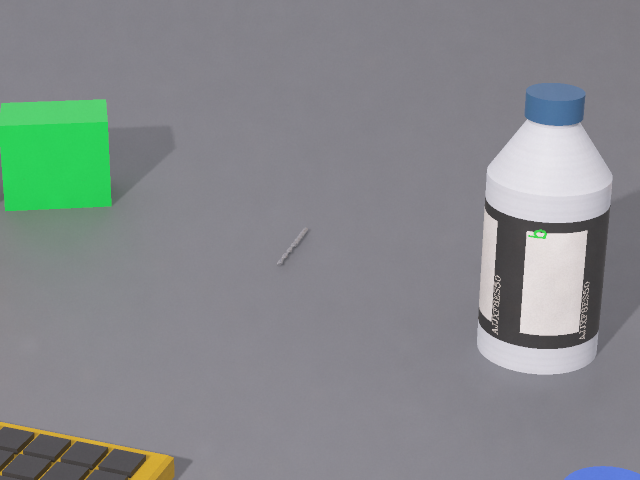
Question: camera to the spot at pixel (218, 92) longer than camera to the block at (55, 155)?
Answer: Yes

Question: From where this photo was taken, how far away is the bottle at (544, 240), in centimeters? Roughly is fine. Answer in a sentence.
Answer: Judging by eye, the bottle at (544, 240) is 78 cm from the camera.

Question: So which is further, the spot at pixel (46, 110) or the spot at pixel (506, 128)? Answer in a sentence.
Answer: Of the spot at pixel (46, 110) and the spot at pixel (506, 128), the one with the larger depth is the spot at pixel (506, 128).

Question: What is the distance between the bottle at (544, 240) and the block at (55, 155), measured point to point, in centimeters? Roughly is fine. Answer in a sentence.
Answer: In the real scene, the bottle at (544, 240) and the block at (55, 155) are separated by 36 cm, point to point.

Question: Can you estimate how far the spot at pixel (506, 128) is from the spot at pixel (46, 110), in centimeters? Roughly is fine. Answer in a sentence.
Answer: The segment joining the spot at pixel (46, 110) and the spot at pixel (506, 128) has a length of 36 cm.

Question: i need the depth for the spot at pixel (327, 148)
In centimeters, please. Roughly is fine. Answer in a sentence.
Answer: The estimated depth of the spot at pixel (327, 148) from the camera is 113 cm.

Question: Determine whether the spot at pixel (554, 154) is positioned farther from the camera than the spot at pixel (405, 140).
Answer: No

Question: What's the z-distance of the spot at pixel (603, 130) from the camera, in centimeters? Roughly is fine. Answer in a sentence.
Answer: Judging by eye, the spot at pixel (603, 130) is 117 cm from the camera.

